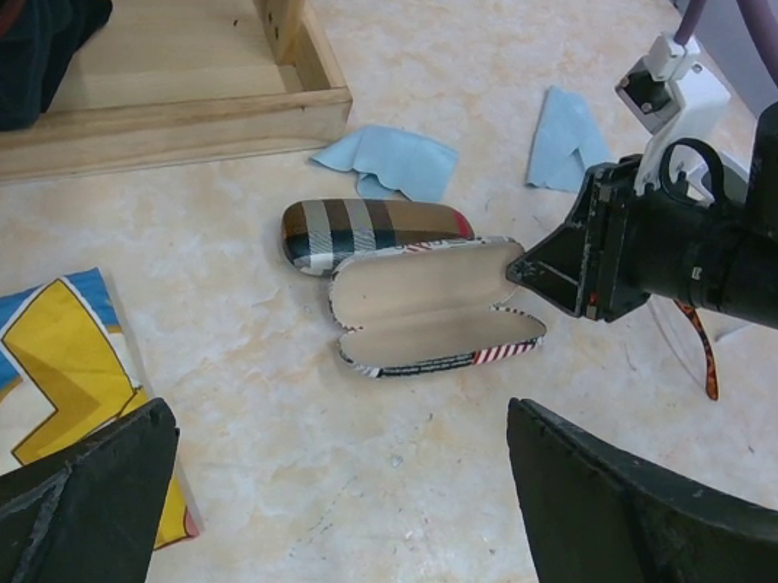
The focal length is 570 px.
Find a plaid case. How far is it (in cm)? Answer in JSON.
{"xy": [328, 231], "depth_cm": 42.2}
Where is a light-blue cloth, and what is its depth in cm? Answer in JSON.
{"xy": [394, 160], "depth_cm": 50.3}
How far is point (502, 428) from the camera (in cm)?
43.0
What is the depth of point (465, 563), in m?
0.382
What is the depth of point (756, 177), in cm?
26.2
